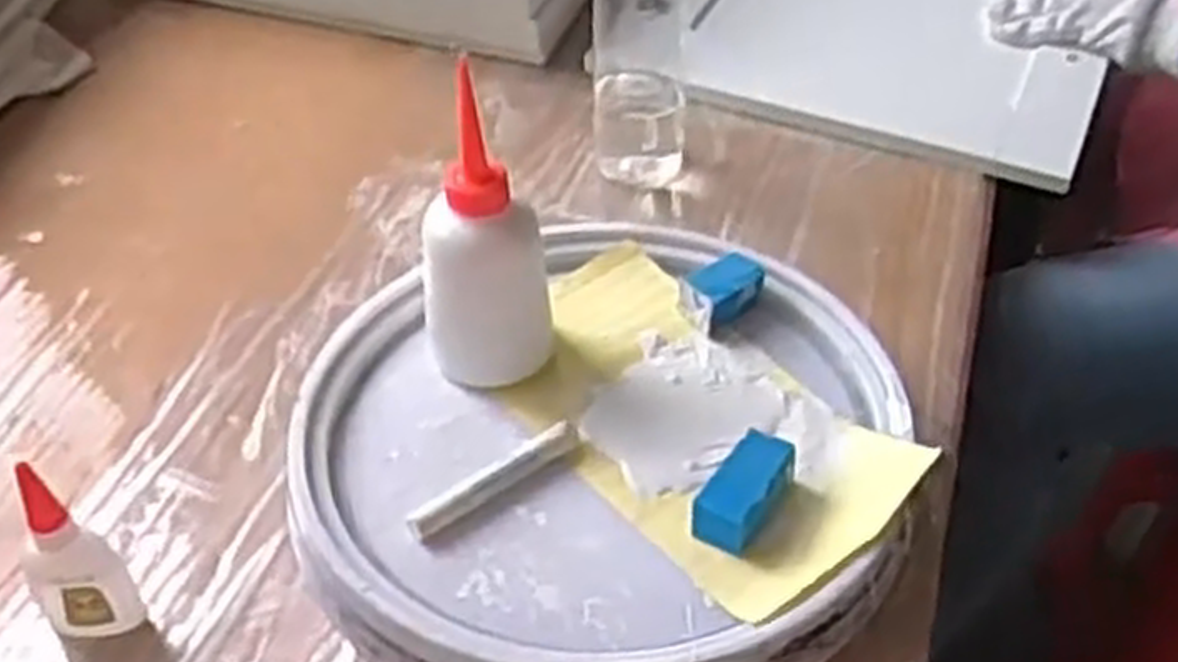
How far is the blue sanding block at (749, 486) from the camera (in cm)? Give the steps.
Edges: (785, 440), (705, 545)
Actual size ≈ 6.1 cm
Size in the image = √((785 - 705)² + (545 - 440)²) = 132 px
Focal length ≈ 1320 px
Depth = focal length × actual size / size in the image = 1320 × 6.1 / 132 = 61.0 cm
